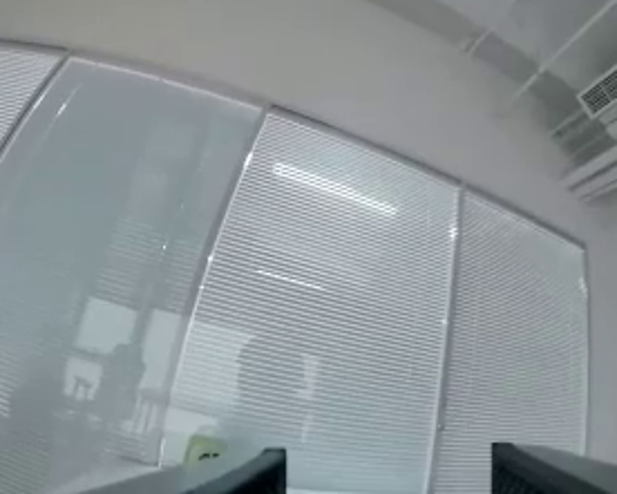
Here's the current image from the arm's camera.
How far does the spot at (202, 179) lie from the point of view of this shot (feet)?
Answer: 4.3 feet
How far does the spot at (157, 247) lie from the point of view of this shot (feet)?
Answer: 4.0 feet
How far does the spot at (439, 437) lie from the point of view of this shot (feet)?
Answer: 3.8 feet
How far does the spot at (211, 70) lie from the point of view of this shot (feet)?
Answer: 4.8 feet
